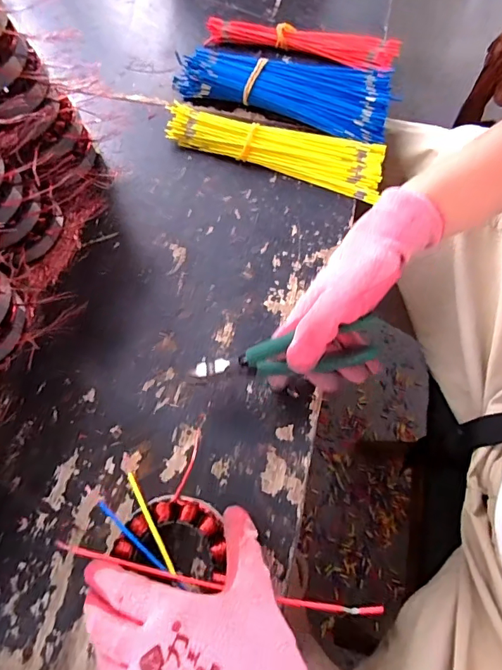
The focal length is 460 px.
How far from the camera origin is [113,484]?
37.3 centimetres

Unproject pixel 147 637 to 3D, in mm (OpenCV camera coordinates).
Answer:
(-56, 164, 259)

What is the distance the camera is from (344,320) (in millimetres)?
298

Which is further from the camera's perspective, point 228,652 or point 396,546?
point 396,546

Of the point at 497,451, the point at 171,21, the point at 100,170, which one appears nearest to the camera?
the point at 497,451

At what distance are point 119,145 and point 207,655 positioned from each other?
0.484 meters

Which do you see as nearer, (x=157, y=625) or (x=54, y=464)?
(x=157, y=625)

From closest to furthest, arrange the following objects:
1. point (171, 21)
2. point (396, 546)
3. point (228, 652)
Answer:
point (228, 652), point (171, 21), point (396, 546)

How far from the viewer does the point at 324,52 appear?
1.844ft

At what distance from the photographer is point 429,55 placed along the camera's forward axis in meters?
1.561

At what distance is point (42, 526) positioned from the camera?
1.194 feet

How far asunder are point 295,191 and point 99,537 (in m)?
0.368

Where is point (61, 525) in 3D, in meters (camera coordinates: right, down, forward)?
(-0.146, 0.147, 0.363)

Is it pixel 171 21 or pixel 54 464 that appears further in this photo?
pixel 171 21

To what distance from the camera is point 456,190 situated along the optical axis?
318 mm

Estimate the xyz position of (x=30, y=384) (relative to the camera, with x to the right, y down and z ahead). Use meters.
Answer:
(-0.195, 0.043, 0.410)

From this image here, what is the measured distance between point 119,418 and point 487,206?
0.332 m

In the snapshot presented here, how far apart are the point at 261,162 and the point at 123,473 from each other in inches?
13.42

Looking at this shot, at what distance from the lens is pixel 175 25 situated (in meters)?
0.598

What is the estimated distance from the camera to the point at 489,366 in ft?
1.593

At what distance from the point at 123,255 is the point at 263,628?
0.339 metres

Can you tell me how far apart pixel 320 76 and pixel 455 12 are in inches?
56.73

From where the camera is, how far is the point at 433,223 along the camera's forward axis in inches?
12.07
